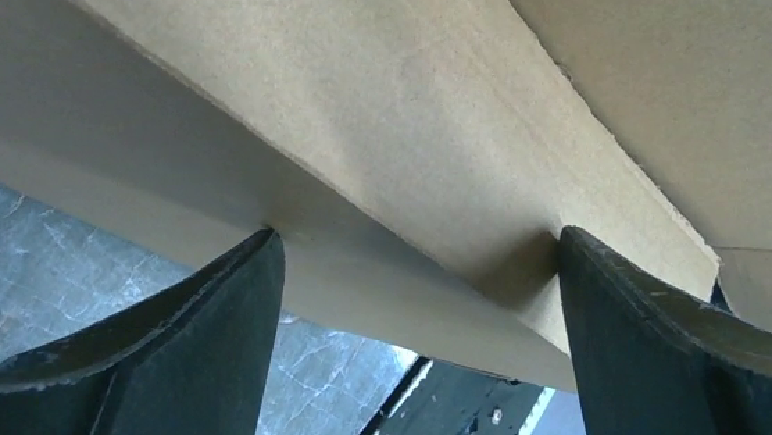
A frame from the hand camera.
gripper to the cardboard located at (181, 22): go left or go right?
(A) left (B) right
(A)
